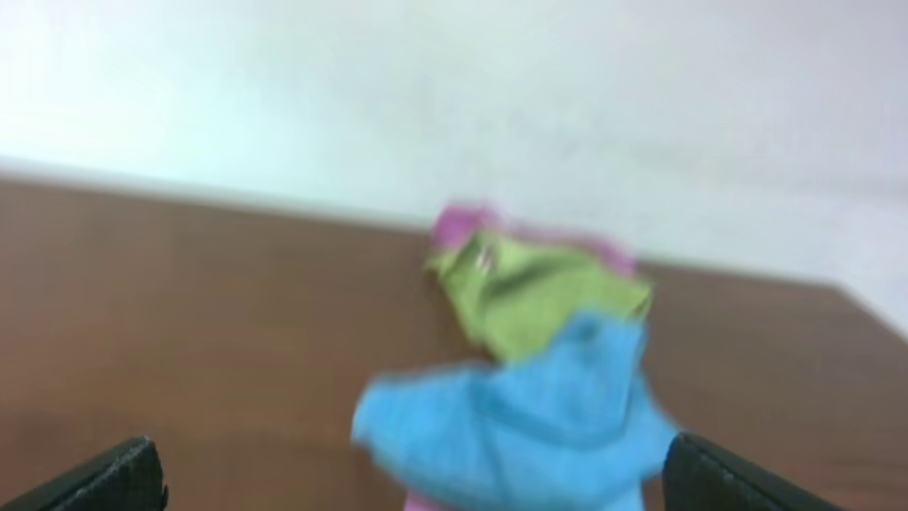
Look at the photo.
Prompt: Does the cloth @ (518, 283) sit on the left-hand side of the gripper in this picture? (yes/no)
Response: no

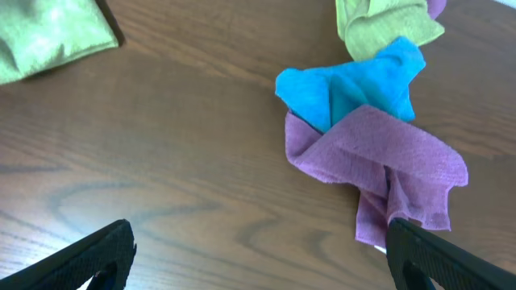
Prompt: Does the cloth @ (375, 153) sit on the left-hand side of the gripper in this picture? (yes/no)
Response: no

